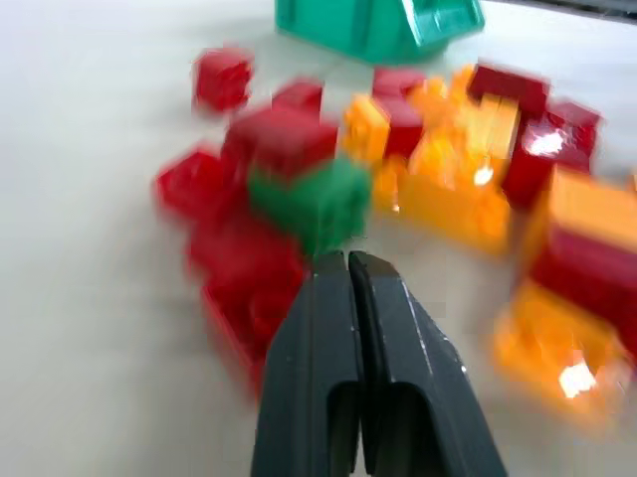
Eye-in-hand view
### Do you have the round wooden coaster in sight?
nope

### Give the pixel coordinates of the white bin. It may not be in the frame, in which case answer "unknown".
unknown

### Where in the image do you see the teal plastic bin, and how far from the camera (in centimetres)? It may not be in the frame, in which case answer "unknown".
x=384, y=25, 29.8 centimetres

